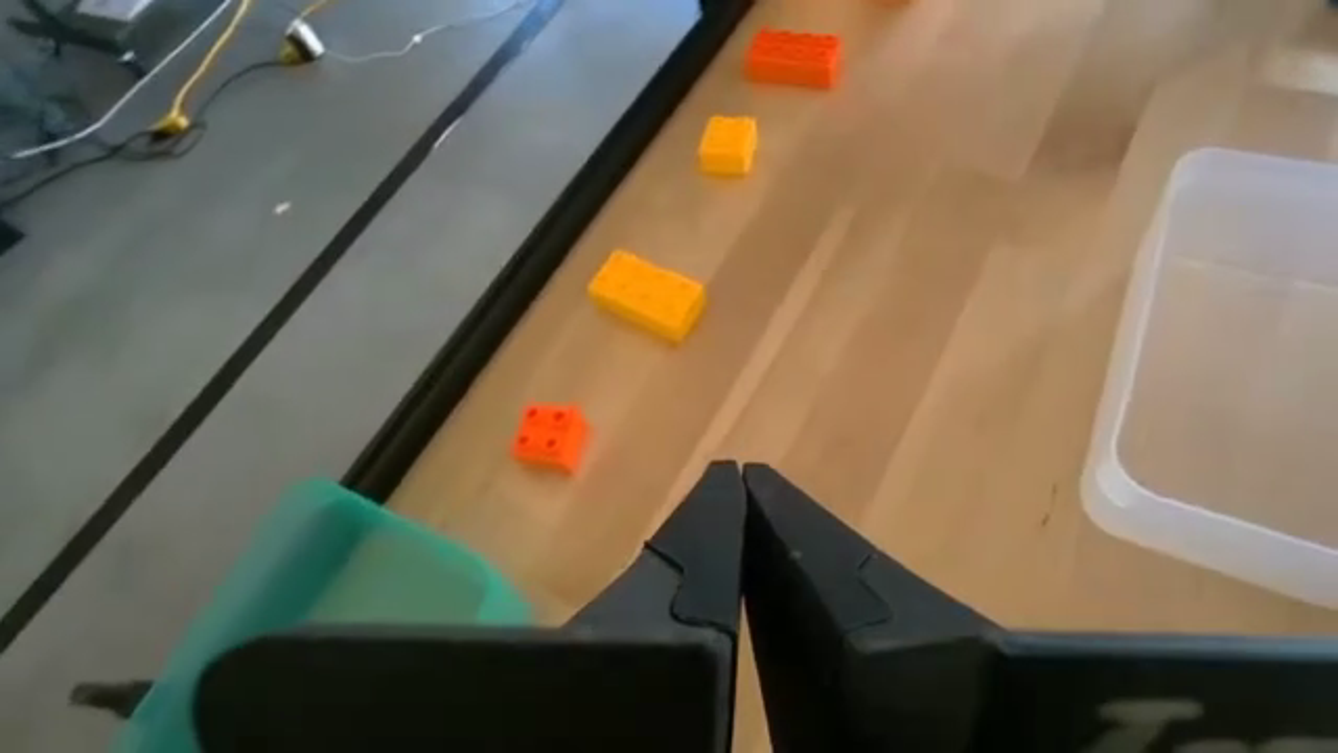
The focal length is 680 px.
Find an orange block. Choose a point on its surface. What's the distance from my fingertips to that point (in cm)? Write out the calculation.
Where the fingertips would meet: pixel (737, 502), depth ≈ 11.0 cm
Orange block: pixel (791, 59), depth ≈ 48.4 cm
Forward = object depth − fingertip depth = 48.4 − 11.0 = 37.4 cm
Right of the fingertips ≈ 7.4 cm
Down from the fingertips ≈ -25.2 cm
Total distance = √(forward² + right² + down²) = √(37.4² + 7.4² + (-25.2)²) = 45.7 cm
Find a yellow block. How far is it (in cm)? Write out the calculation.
Location: (649, 293)
Edge pixels: (600, 270), (698, 318)
Span in pixels = √((698 − 600)² + (318 − 270)²) = 109 px
Physical span ≈ 6.9 cm
Depth = focal length × physical span / span in pixels = 680 × 6.9 / 109 = 43.0 cm
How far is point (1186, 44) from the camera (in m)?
0.444
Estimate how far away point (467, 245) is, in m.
1.613
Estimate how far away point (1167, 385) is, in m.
0.335
